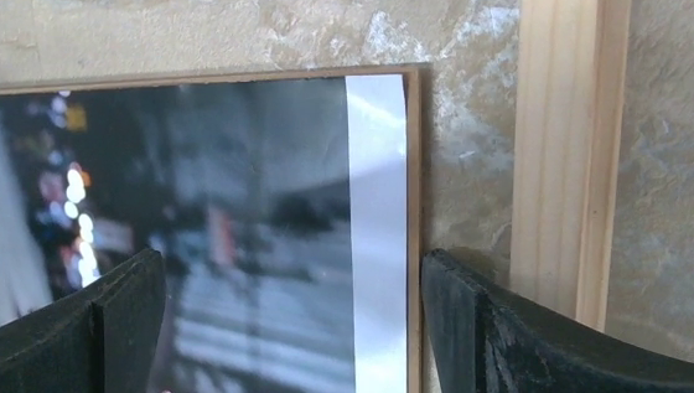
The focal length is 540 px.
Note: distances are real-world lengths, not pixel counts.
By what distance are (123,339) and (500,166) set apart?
9.9cm

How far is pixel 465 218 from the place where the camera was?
0.148 meters

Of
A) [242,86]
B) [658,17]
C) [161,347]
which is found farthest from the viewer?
[161,347]

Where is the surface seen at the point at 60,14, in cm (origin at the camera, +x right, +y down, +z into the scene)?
(-11.2, -7.1, 20.1)

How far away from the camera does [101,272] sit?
0.218 metres

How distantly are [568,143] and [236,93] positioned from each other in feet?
0.325

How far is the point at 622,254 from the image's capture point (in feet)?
0.438

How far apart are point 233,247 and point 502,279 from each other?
87 mm

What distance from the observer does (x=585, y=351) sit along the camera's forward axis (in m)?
0.081

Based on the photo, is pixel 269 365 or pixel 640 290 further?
pixel 269 365

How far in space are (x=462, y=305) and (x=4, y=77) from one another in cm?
22.1

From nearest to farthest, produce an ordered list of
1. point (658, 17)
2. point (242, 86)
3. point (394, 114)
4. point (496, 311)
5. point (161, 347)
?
1. point (496, 311)
2. point (658, 17)
3. point (394, 114)
4. point (242, 86)
5. point (161, 347)

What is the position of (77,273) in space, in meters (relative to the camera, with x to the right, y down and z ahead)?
(-0.119, 0.034, 0.226)

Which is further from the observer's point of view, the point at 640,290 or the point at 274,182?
the point at 274,182

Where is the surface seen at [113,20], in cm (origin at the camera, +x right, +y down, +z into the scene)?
(-8.5, -6.4, 19.0)

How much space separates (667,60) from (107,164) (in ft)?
0.595

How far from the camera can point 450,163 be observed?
0.482ft

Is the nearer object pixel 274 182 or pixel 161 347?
pixel 274 182

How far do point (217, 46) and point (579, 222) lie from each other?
0.389 ft

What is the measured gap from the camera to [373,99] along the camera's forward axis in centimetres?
14.8

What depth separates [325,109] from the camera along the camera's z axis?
155mm

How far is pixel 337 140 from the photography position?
155 mm

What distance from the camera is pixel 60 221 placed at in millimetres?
223
